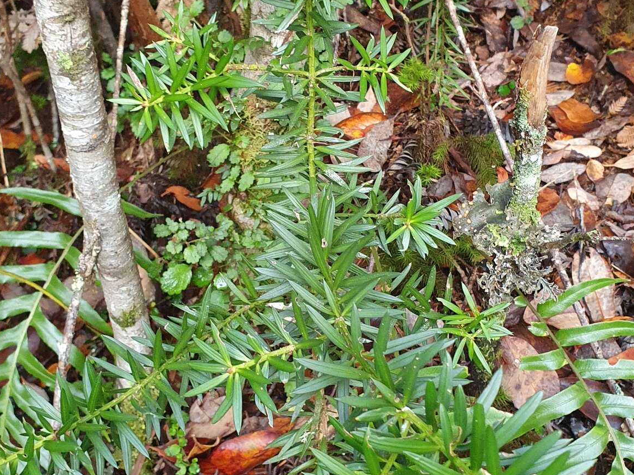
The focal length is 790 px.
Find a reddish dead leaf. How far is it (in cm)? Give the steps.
Location: (244, 451)
Opposite edges: (201, 473), (290, 426)
Size in the image = sqrt((290 - 201)^2 + (473 - 426)^2) = 101 px
Actual size ≈ 8.9 cm
Depth = focal length * actual size / size in the image = 790 * 8.9 / 101 = 69.6 cm
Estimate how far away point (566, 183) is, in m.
0.762
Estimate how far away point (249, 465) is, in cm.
70.1
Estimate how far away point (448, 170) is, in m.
0.748
